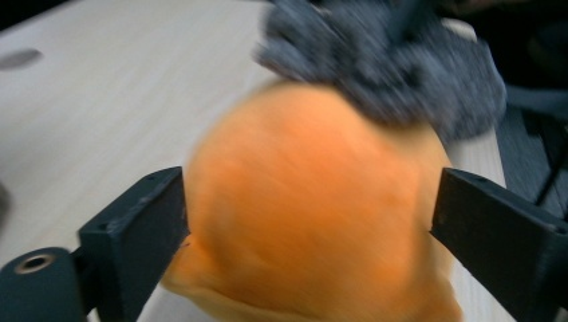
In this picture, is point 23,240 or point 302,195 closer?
point 302,195

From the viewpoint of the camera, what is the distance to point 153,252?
0.07m

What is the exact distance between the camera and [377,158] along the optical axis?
0.11m

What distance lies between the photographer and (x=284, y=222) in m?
0.09

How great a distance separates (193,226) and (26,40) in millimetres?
454

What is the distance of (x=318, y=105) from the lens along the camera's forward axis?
116 millimetres

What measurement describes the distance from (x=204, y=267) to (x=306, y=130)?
0.06 metres

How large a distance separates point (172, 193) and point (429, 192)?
85 millimetres

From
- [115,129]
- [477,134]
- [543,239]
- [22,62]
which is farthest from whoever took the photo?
[22,62]

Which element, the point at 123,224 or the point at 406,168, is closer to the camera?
the point at 123,224

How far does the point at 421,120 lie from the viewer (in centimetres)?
12.5

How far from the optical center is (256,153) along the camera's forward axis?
0.317 feet

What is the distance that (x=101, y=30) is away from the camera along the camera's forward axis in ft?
1.30

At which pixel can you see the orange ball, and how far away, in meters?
[315,207], 0.089 meters

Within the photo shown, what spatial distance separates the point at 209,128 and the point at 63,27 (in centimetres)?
33.0

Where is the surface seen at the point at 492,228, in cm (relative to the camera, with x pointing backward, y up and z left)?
(-7.3, -1.7, -5.3)

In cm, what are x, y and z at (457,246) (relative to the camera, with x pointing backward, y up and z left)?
(-8.6, -2.5, -5.2)

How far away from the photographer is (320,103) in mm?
117
